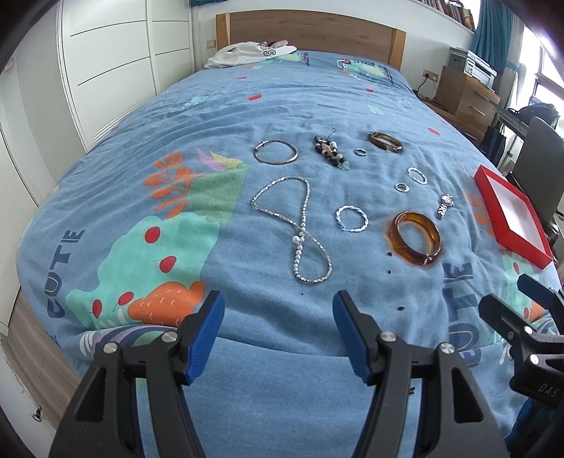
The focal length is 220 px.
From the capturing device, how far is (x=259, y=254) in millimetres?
215

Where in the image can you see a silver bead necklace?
(296, 239)

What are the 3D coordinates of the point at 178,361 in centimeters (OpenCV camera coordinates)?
(-3.6, 4.5, 6.3)

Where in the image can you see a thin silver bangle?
[276,152]

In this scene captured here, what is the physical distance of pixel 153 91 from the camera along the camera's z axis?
1.04 m

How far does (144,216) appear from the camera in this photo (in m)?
0.25

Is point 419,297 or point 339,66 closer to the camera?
point 419,297

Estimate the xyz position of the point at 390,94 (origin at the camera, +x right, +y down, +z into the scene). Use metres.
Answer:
(0.498, -0.642, 0.723)

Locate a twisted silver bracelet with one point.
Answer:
(351, 219)

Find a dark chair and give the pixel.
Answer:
(539,159)

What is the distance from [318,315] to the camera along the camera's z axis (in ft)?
0.56

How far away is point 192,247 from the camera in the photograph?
21.9 cm

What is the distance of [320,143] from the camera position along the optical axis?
1.115 ft

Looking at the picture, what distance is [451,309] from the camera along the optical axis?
7.03 inches

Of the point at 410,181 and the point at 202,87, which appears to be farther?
the point at 202,87

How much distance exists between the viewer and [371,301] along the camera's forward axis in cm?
18.3

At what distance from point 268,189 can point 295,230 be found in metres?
0.07

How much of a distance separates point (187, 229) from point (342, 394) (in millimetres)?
228

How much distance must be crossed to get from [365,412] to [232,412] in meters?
0.10

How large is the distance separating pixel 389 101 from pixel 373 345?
2.876 ft

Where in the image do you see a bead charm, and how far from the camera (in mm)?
(330,152), 321 mm

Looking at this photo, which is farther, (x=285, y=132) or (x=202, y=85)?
(x=202, y=85)
